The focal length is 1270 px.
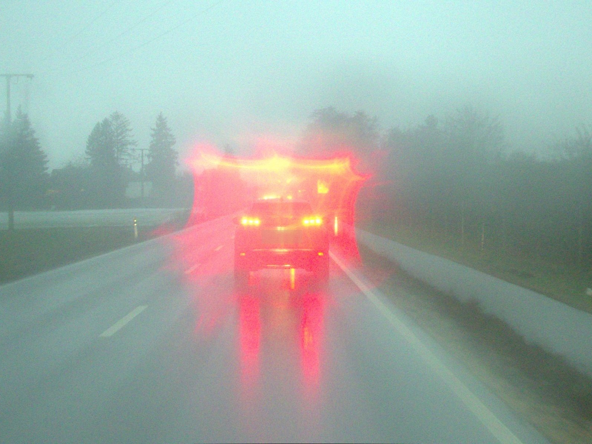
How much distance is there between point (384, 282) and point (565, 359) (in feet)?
37.2

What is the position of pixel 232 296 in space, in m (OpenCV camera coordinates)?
(-1.11, 1.30, 22.17)

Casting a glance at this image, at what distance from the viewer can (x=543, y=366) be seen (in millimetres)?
12812

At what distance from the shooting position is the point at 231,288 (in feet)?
72.9

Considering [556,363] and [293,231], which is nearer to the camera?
[556,363]

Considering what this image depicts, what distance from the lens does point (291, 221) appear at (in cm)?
2219

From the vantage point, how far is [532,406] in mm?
9845

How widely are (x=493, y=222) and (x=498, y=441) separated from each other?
3898 centimetres

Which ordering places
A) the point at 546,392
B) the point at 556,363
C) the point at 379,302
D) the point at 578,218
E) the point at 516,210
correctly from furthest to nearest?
the point at 516,210 > the point at 578,218 > the point at 379,302 > the point at 556,363 > the point at 546,392

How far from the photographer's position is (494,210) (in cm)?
4696

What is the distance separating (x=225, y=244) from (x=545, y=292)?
6.54 metres

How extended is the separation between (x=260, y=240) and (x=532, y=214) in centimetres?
2393

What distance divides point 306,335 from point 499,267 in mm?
9934

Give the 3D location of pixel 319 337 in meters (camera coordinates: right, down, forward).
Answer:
(0.41, 2.01, 22.20)

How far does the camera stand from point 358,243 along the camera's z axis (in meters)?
22.2

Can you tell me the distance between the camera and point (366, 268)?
2228 centimetres

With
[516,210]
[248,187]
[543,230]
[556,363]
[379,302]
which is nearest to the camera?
[556,363]

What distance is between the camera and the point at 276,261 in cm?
2226

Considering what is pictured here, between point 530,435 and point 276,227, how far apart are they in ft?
45.0

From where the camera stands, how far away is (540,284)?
84.2 ft

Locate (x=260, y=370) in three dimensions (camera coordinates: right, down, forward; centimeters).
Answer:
(-62, 259, 2218)

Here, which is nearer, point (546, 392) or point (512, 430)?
point (512, 430)
